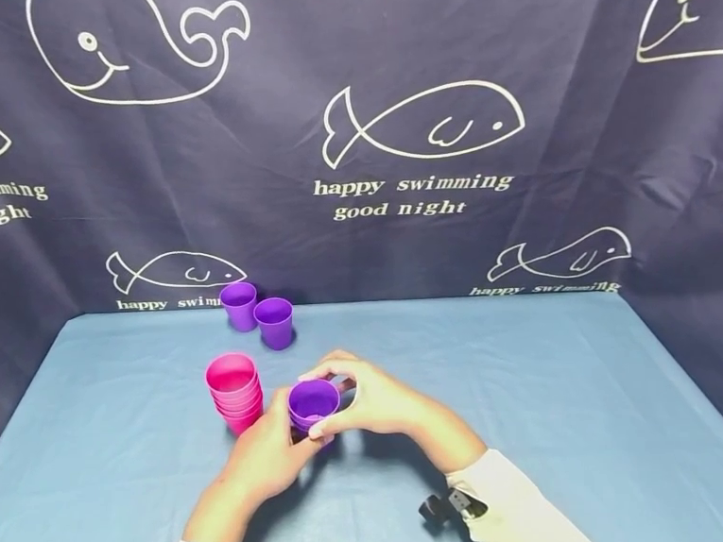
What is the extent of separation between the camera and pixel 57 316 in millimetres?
730

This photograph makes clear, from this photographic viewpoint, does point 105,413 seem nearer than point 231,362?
No

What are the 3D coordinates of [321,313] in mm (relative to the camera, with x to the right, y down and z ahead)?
(-73, 85, 799)

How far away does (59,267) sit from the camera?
68.2 centimetres

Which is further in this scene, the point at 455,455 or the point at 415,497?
the point at 415,497

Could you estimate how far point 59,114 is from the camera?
18.83 inches

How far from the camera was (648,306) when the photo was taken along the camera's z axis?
78.7cm

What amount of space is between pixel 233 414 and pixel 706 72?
0.73 meters

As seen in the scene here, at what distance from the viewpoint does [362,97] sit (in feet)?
1.61

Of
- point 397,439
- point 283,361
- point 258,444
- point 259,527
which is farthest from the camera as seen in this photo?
point 283,361

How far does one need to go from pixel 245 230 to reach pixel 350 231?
0.15 metres

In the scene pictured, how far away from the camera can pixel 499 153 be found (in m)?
0.57

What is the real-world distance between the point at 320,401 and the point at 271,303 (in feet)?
0.66

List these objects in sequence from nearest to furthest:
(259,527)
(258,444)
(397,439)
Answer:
(258,444) < (259,527) < (397,439)

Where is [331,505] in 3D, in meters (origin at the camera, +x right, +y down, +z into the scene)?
(-0.038, 0.312, 0.550)

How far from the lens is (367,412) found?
511 mm

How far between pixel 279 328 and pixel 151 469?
273 mm

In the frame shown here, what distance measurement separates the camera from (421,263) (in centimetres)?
74.1

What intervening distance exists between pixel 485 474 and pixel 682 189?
50.8 cm

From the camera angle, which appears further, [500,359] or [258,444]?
[500,359]

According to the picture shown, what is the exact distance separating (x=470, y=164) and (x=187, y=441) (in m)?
0.56

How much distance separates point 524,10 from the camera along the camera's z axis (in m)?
0.44

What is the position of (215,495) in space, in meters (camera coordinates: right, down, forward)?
(-0.145, 0.247, 0.436)
